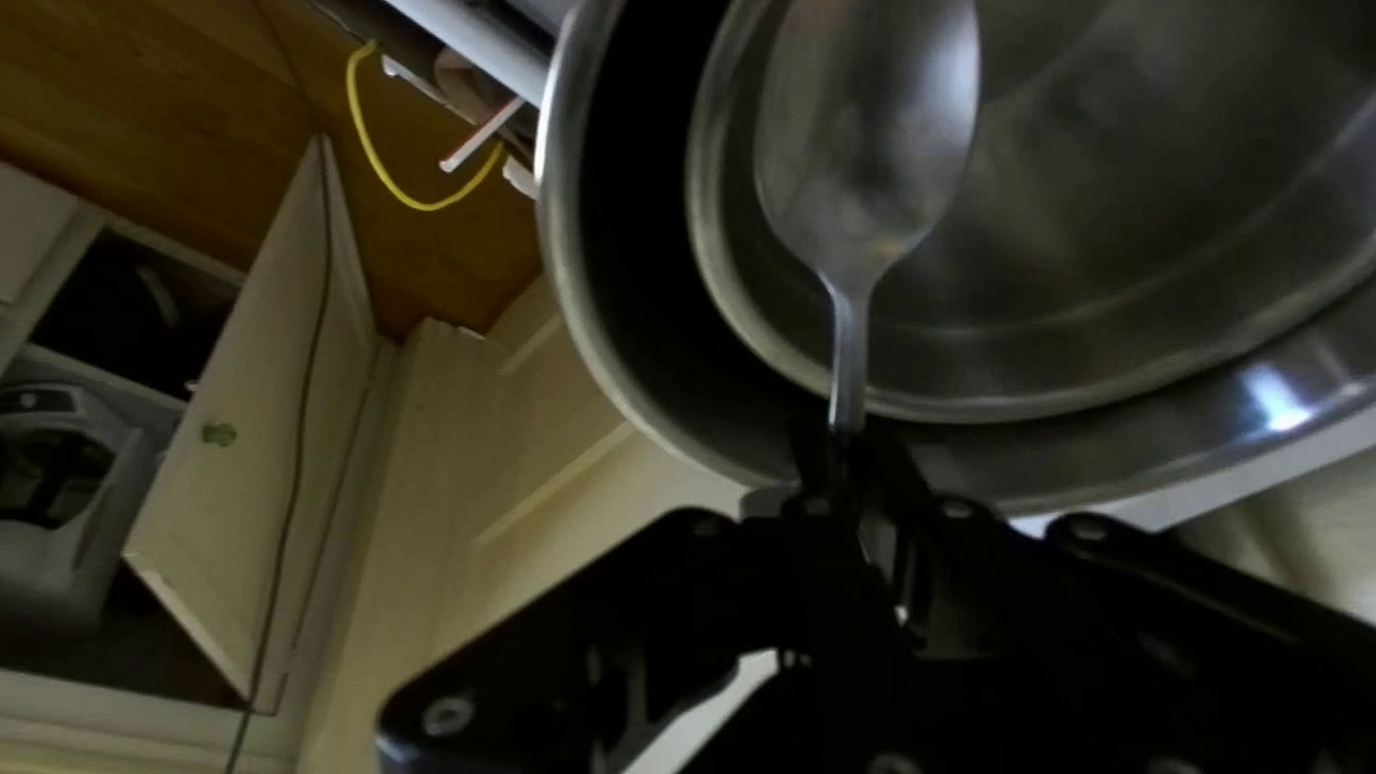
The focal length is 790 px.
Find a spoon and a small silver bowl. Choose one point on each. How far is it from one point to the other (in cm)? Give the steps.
Spoon: pixel (865, 141), depth ~ 16.0 cm
Small silver bowl: pixel (1085, 290), depth ~ 22.7 cm
Offset in the image plane ~ 8.1 cm
Depth offset = 22.7 - 16.0 = 6.7 cm
Total distance = sqrt(offset in the image plane**2 + depth offset**2) = sqrt(8.1**2 + 6.7**2) = 10.5 cm
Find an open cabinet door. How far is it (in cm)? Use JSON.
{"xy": [254, 431], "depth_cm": 92.3}
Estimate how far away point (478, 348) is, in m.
1.58
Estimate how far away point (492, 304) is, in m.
1.62
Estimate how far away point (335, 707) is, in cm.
105.8
